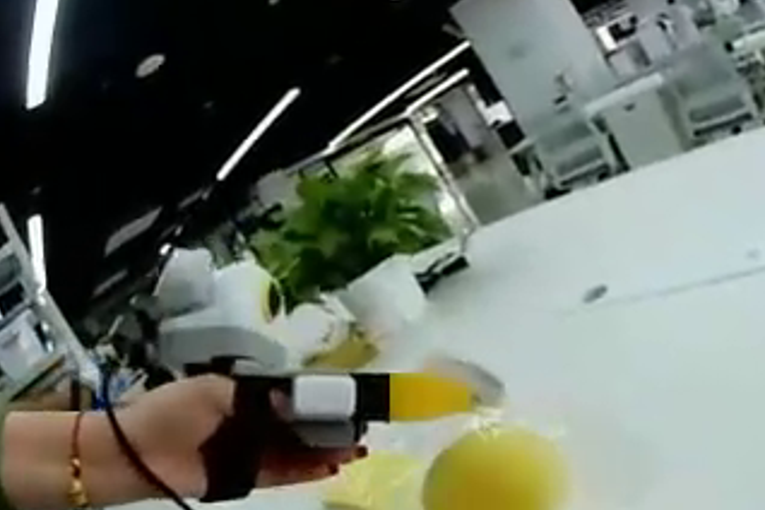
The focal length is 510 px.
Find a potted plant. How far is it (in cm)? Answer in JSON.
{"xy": [357, 224], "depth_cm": 87.7}
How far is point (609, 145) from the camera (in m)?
3.101
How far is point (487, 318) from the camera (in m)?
0.764
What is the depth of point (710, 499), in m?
0.265
